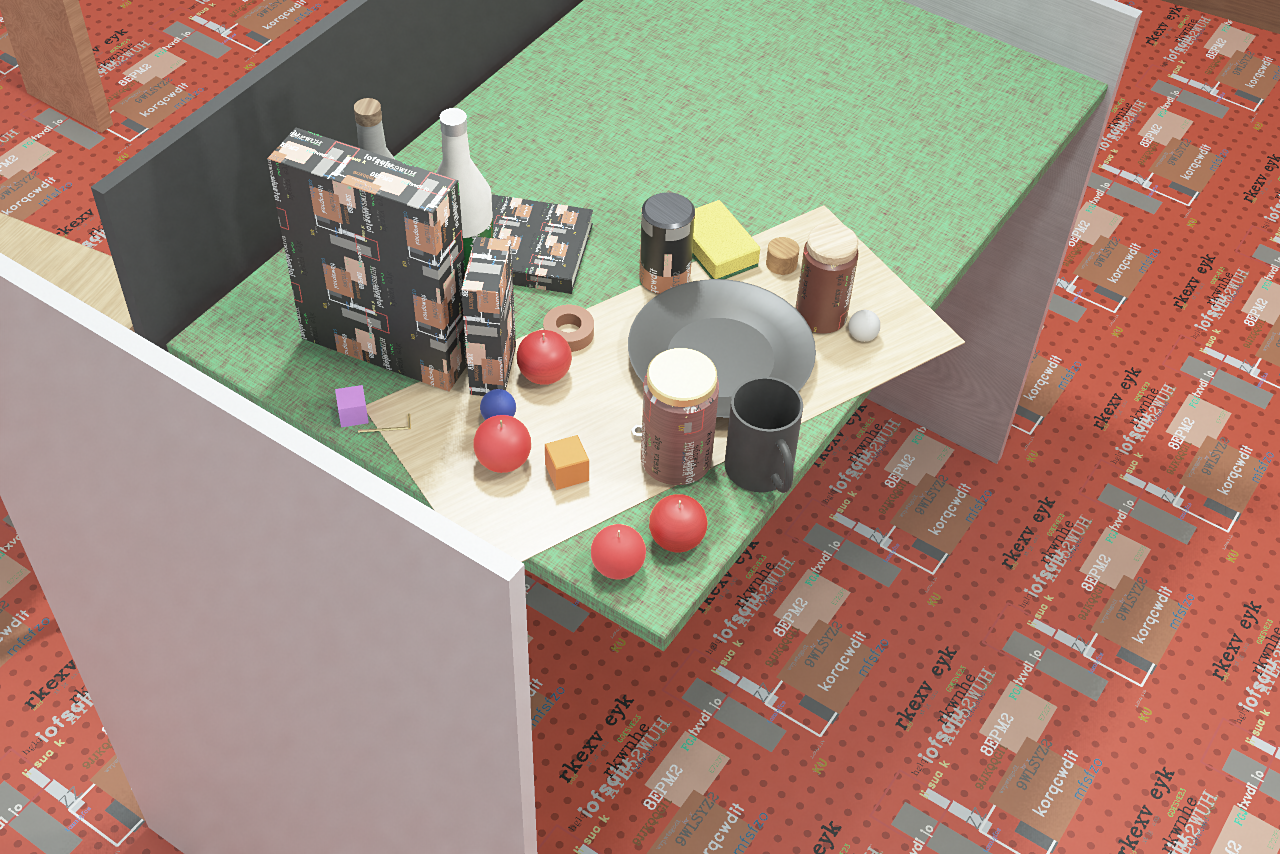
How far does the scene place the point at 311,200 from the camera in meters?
1.809

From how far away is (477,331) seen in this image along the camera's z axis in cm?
187.2

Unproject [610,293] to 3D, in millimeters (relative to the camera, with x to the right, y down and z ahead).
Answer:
(-38, -171, 2080)

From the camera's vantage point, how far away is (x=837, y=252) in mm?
1942

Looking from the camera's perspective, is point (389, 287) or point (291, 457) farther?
point (389, 287)

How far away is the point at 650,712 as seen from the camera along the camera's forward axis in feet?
8.837

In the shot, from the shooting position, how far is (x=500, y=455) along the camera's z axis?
184.3cm

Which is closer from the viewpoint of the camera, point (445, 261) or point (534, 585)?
point (445, 261)

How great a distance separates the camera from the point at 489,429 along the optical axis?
6.065 ft

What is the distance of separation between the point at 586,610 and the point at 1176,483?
1136mm

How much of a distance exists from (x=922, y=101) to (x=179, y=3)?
223.4 centimetres

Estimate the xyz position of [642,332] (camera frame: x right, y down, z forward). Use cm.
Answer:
(0.3, -11.7, 201.0)

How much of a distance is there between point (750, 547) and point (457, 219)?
1.259m

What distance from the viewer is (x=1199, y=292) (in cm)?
336.5

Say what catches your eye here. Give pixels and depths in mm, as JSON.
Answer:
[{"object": "plate", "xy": [726, 333], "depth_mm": 2032}, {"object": "cube", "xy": [351, 406], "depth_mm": 1903}]

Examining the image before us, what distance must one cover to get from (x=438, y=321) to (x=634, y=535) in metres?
0.344

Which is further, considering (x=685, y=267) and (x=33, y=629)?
(x=33, y=629)

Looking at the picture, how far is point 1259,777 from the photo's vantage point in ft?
8.688
